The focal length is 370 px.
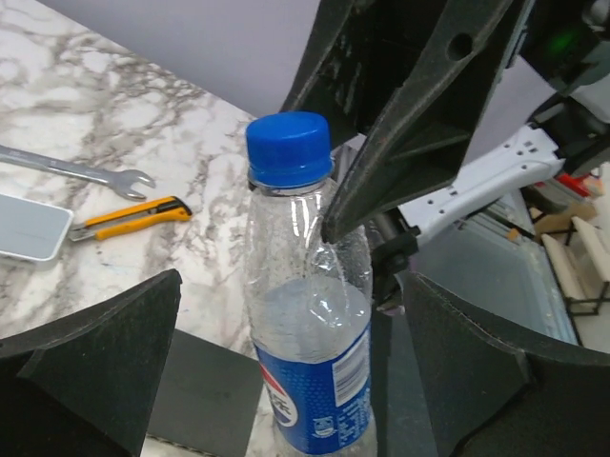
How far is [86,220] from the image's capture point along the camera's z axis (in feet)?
1.431

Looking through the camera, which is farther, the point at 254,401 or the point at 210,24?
the point at 210,24

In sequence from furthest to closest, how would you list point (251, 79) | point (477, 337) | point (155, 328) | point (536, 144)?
point (251, 79) > point (536, 144) > point (155, 328) > point (477, 337)

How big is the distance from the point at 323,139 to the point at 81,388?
0.103m

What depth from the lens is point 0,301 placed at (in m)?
0.355

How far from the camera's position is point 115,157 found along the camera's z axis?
508 millimetres

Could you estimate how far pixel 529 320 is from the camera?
0.739 m

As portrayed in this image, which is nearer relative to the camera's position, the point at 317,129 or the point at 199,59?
the point at 317,129

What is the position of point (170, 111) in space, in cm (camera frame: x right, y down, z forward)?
(-22.6, -19.9, 60.8)

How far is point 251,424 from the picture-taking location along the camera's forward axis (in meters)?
0.378

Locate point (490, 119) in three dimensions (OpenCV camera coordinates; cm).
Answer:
(34.3, -21.4, 69.7)

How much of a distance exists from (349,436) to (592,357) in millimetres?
157

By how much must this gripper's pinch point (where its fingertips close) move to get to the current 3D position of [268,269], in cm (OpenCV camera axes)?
(-0.9, -0.4, -0.1)

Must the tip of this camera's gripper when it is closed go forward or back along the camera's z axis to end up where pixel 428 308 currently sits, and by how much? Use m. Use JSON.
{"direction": "back", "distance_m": 0.031}

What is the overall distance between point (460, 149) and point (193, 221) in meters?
0.413

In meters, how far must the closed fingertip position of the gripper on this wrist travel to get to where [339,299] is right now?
0.022

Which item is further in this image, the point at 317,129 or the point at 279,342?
the point at 279,342

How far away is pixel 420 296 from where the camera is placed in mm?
126

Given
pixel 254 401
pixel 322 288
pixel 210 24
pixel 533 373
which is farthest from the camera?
pixel 210 24

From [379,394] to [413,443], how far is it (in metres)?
0.070

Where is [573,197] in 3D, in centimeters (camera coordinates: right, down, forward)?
(98.1, -13.2, 136.7)

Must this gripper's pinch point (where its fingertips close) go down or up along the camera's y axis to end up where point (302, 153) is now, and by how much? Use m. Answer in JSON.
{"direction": "up", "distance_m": 0.046}

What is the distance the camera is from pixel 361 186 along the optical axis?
0.446 ft

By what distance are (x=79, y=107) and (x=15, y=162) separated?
13.5 centimetres

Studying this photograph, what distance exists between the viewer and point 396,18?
0.525 feet

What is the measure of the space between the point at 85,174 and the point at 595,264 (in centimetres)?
275.4

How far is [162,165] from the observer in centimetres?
53.9
